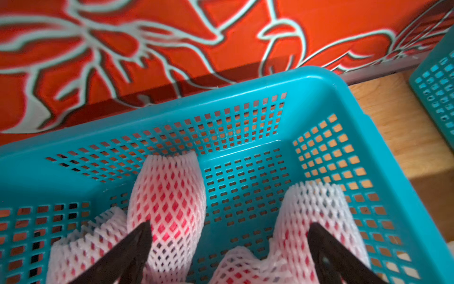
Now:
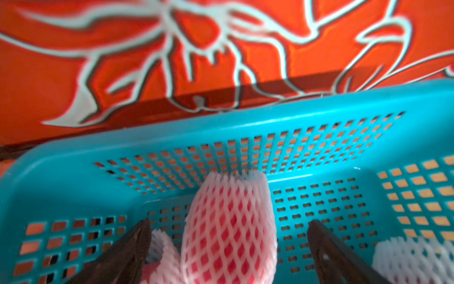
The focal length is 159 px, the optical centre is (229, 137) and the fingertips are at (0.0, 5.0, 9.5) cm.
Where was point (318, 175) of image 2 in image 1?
[250, 150]
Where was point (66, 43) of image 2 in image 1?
[5, 64]
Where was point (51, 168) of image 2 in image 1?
[8, 166]
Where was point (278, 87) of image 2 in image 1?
[210, 80]
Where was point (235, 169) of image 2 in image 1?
[176, 151]
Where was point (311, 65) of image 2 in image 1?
[230, 61]
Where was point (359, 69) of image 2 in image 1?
[274, 59]
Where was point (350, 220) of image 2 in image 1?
[273, 181]
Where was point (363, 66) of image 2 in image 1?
[276, 57]
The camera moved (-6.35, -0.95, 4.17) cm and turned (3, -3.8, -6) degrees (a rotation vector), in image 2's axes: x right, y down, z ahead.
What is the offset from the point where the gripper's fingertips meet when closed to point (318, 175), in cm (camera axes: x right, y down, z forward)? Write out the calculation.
Match in image 1: (250, 150)
Lens distortion: small
Without the rotation = (250, 150) rotated by (-3, 3.8, 6) degrees = (259, 161)
Shift in x = 259 - 318 = -59 px
Pixels from centre = 259 - 229 = 30 px
Depth = (focal length * move right - pixels from centre * move ahead) / shift = (159 * (-6.35) - 30 * 4.17) / (-59) = (-1009.65 - 125.1) / (-59) = -1134.75 / (-59) = 19.2 cm
Right of the camera ~ 10.6 cm
Down from the camera ~ 4.4 cm
From the fingertips = (right, down, depth) - fingertips = (10.6, 4.4, 19.2) - (0.0, 5.0, 9.5) = (10.6, -0.6, 9.7) cm
Would the fingertips close on that exact spot? no
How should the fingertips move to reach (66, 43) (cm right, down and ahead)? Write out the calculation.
Match in image 1: (5, 64)
Lens distortion: small
Without the rotation = (5, 64) rotated by (-3, 3.8, 6) degrees = (46, 59)
Shift in x = 46 - 66 = -20 px
Pixels from centre = 46 - 229 = -183 px
Depth = (focal length * move right - pixels from centre * move ahead) / shift = (159 * (-6.35) - (-183) * 4.17) / (-20) = (-1009.65 - (-763.11)) / (-20) = -246.54 / (-20) = 12.3 cm
Right of the camera ~ -12.7 cm
Down from the camera ~ -6.8 cm
From the fingertips = (right, down, depth) - fingertips = (-12.7, -6.8, 12.3) - (0.0, 5.0, 9.5) = (-12.7, -11.8, 2.8) cm
Would the fingertips close on that exact spot? no
